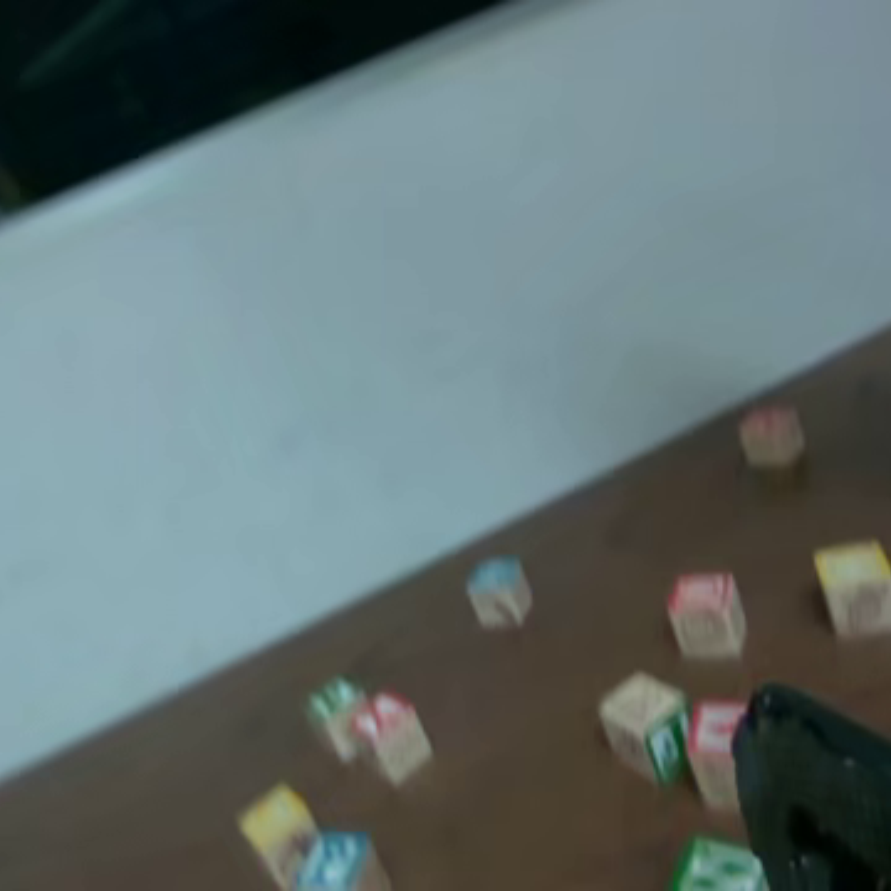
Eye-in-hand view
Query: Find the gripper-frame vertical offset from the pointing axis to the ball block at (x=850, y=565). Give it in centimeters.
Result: down by 15.6 centimeters
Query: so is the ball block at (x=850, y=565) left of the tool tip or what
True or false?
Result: false
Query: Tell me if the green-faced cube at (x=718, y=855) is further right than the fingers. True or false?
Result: true
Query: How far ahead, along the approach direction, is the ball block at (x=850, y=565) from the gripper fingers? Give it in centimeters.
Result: 26.1 centimeters
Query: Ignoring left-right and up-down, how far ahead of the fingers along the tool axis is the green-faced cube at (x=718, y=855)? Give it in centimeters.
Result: 12.1 centimeters
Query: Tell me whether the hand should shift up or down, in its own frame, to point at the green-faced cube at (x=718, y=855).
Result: down
